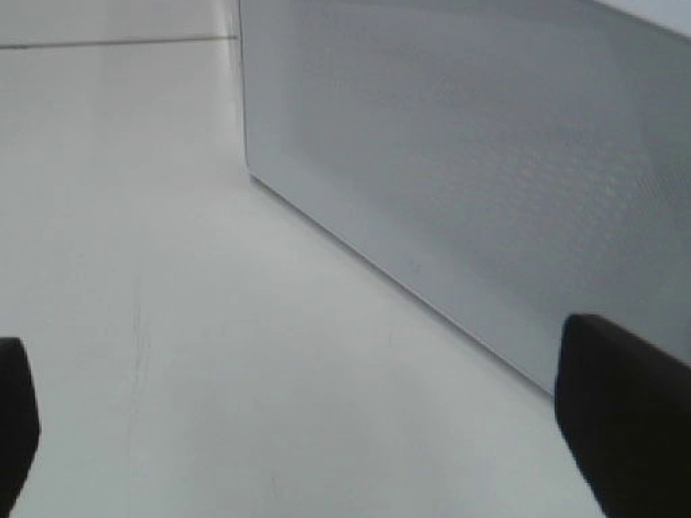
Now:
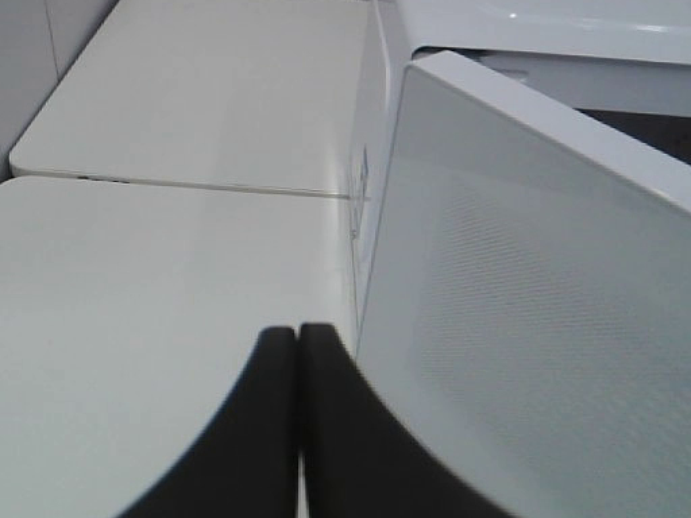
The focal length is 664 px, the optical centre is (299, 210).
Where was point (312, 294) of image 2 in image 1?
[210, 121]
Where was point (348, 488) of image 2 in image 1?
on the gripper
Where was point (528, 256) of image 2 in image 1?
[344, 21]
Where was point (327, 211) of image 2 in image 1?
[219, 51]
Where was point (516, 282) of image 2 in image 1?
[341, 47]
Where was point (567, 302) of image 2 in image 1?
[375, 52]
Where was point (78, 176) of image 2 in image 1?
out of view
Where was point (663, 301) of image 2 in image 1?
[430, 28]
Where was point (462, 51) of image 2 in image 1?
out of view
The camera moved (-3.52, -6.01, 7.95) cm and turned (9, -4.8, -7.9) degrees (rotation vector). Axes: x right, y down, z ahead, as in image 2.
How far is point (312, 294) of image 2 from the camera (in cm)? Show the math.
Same point in image 1: (210, 121)
Lens distortion: small
Corrected for the turn = (210, 121) rotated by (-9, 4.8, 7.9) degrees = (272, 218)
Parallax in y = 218 - 294 = -76 px
Pixels from centre = 218 - 210 = 8 px
Depth = (focal length × move down - pixels from centre × move ahead) / parallax = (664 × (-6.01) - 8 × 7.95) / (-76) = (-3990.64 - 63.6) / (-76) = -4054.24 / (-76) = 53.3 cm
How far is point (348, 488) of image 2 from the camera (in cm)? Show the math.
Same point in image 1: it moves with the camera, so can't triangulate
Depth ≈ 7.0 cm
